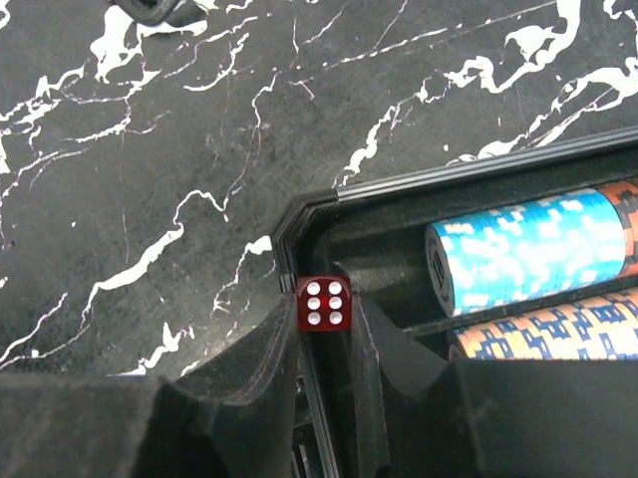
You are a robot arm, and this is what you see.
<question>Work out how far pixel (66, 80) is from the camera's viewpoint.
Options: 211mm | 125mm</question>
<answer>211mm</answer>
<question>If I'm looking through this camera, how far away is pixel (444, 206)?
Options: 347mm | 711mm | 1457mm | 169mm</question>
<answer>169mm</answer>
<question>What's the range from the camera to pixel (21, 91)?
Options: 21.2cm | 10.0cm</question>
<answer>21.2cm</answer>
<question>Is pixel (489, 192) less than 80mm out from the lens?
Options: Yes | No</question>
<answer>No</answer>
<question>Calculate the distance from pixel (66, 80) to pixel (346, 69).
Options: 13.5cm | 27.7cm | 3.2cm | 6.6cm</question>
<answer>13.5cm</answer>
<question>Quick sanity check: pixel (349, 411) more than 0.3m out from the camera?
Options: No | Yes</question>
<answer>No</answer>
